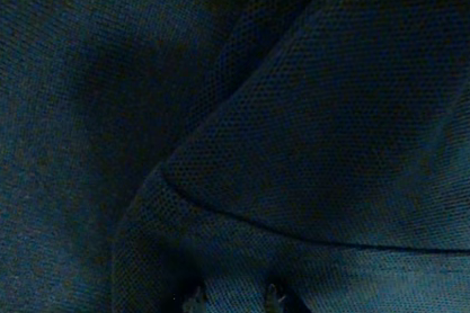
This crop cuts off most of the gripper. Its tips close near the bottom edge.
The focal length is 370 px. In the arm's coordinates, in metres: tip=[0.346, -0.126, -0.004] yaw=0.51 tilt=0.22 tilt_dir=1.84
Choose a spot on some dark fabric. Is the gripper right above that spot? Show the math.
Dark fabric: pixel (237, 130)
Going straight down, the gripper lands at: (231, 292)
Error right in the picture ≈ 0.001 m
Error up in the picture ≈ 0.044 m
Picture right, in the arm's axes = (cos(yaw), sin(yaw)) = (cos(0.51), sin(0.51)) = (0.873, 0.488)
Picture up, in the arm's axes = (-sin(yaw), cos(yaw)) = (-0.488, 0.873)
Move = error right · picture right + error up · picture up = 0.001 · (0.873, 0.488) + 0.044 · (-0.488, 0.873) = (-0.021, 0.039) m
Target = tip + move = (0.346, -0.126) + (-0.021, 0.039) = (0.325, -0.087) m
Distance to move = √((-0.021)² + 0.039²) = 0.044 m
Lined up (within 0.02 m)? 0.044 ≥ 0.02, so no
